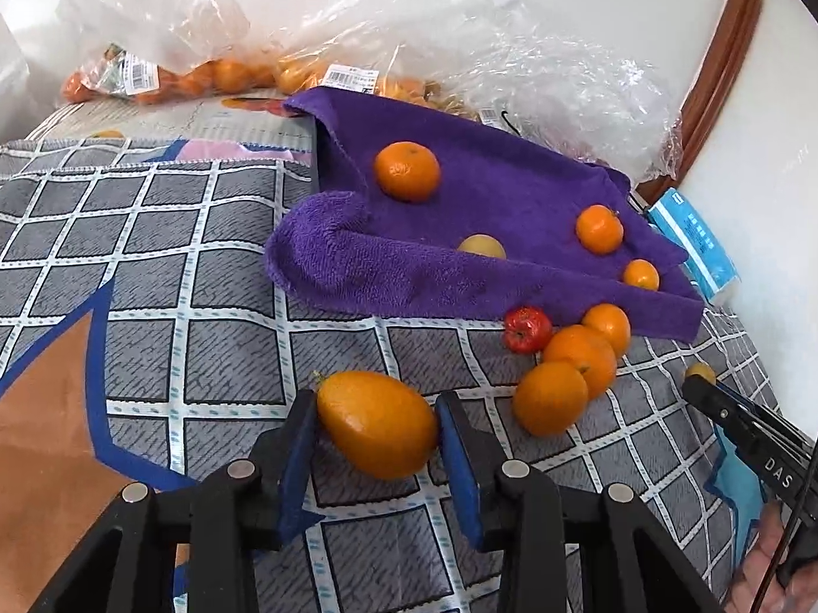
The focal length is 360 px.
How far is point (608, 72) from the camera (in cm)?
24.7
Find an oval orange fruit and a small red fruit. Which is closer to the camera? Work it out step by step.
Oval orange fruit: at (376, 423), depth ≈ 10.1 cm
Small red fruit: at (528, 328), depth ≈ 15.9 cm
Compare the depths: 10.1 < 15.9
Answer: oval orange fruit
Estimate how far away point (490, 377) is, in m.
0.154
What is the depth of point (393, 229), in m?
0.199
